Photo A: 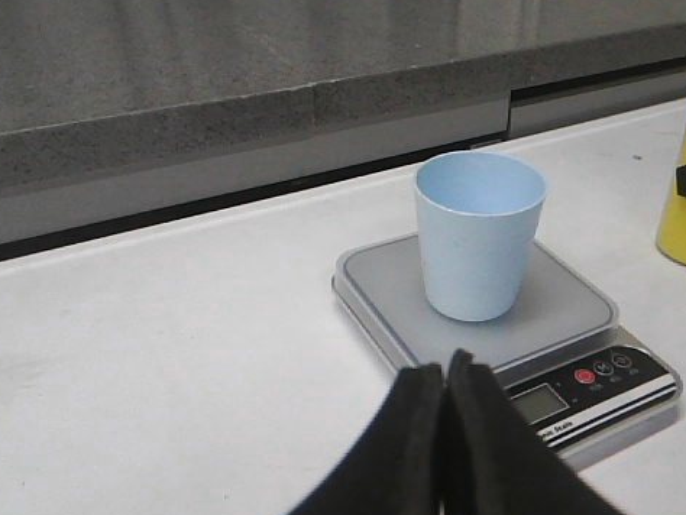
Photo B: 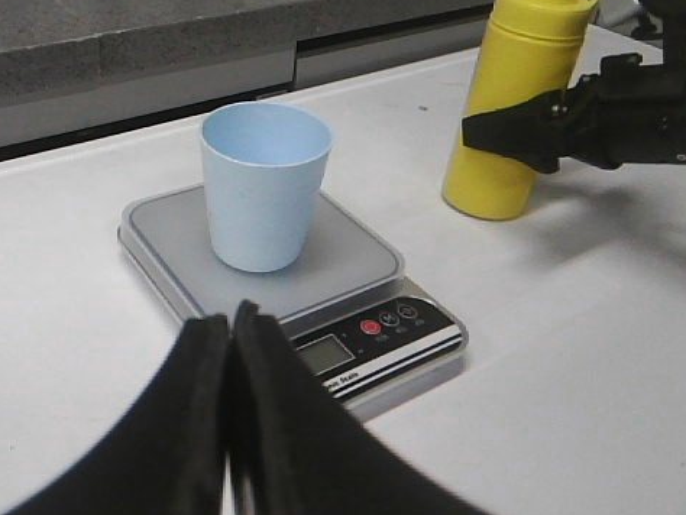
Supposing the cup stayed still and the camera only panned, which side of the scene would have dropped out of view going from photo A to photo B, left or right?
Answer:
left
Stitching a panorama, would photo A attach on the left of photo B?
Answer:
yes
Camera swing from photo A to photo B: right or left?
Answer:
right
